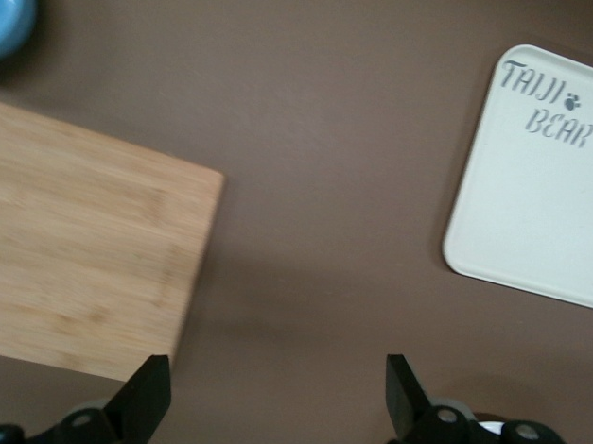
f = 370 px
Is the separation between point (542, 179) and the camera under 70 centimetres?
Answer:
yes
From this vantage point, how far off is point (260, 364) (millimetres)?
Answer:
Somewhere near 408 millimetres.
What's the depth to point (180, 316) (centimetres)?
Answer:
Depth: 38.1 centimetres.
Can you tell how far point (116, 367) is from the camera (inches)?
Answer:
Depth: 14.9 inches.
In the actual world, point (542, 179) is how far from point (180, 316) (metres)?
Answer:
Just about 0.441 metres.
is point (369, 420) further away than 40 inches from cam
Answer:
no
